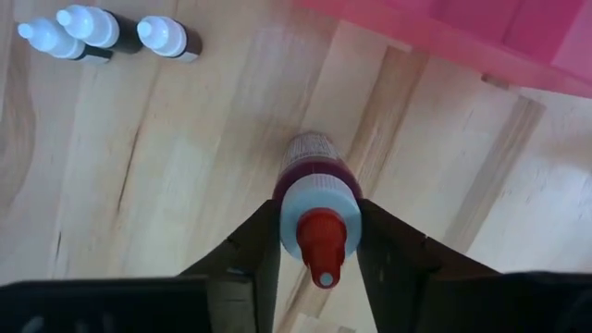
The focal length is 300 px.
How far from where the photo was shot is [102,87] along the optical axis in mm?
179

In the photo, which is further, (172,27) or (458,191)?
(458,191)

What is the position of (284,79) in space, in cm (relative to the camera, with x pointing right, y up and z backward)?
(-0.6, 5.1, -17.5)

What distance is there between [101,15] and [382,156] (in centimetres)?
16.3

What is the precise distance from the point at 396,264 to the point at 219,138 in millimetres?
139

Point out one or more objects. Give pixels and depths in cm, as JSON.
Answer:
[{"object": "dark red bottle", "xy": [313, 180], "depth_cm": 9.7}]

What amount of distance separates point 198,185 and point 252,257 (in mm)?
137

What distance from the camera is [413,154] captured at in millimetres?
183

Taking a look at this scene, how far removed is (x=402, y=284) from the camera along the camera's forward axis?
0.069 metres

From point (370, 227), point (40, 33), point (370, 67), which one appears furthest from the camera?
point (370, 67)

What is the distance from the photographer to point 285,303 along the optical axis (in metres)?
0.211

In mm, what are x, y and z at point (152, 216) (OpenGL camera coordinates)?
(-94, -33, -199)

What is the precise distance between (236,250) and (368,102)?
0.134m

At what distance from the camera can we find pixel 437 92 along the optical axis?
0.174 meters

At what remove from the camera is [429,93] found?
174mm

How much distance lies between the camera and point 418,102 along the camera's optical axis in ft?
0.575

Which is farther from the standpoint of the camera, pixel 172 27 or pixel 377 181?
pixel 377 181

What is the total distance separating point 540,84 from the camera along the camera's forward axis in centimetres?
15.6
